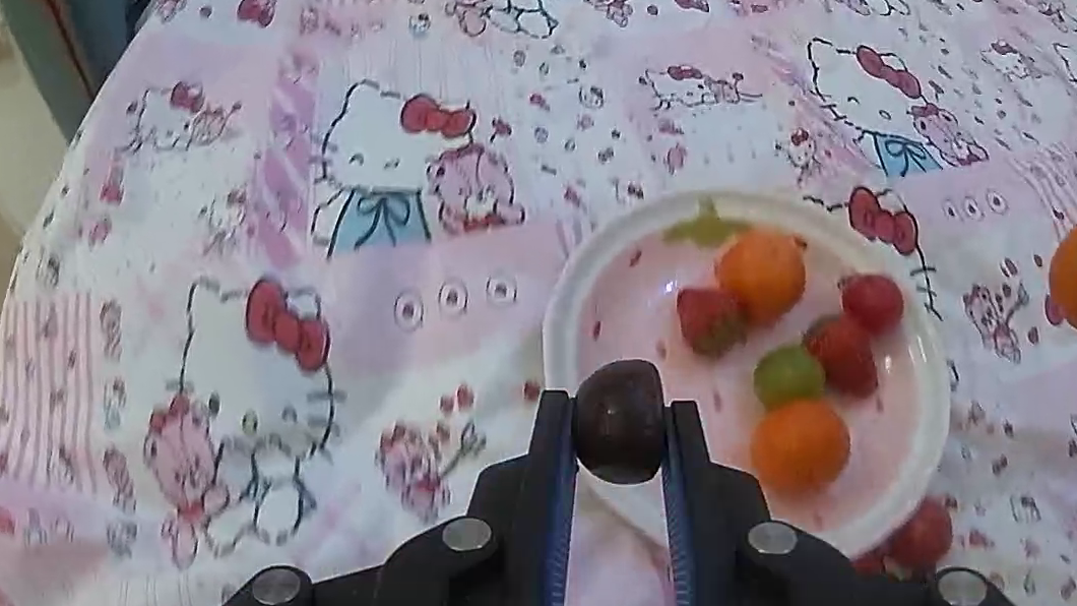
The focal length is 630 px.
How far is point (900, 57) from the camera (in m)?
0.442
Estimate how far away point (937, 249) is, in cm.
33.9
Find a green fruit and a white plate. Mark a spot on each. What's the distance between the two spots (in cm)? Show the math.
Green fruit: pixel (789, 374), depth ≈ 27.4 cm
White plate: pixel (609, 309), depth ≈ 30.0 cm
Gap across the image ≈ 8.7 cm
Depth gap = 30.0 − 27.4 = 2.6 cm
Distance = √(gap across the image² + depth gap²) = √(8.7² + 2.6²) = 9.1 cm
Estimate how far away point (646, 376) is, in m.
0.115
